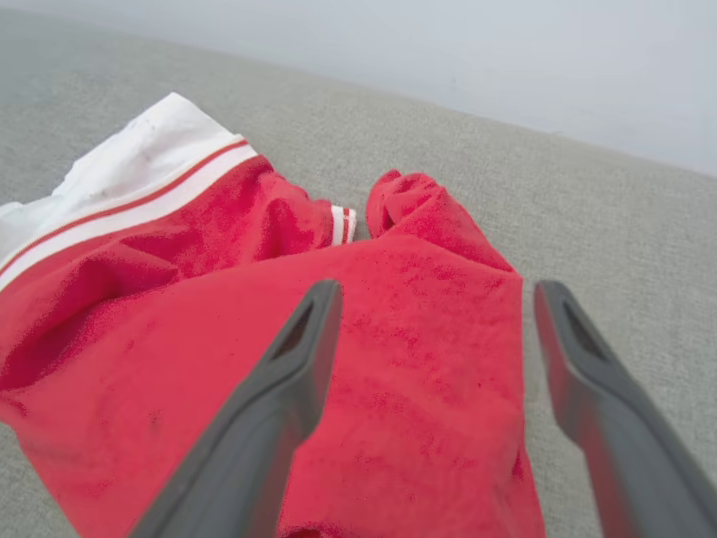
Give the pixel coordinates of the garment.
x=195, y=331
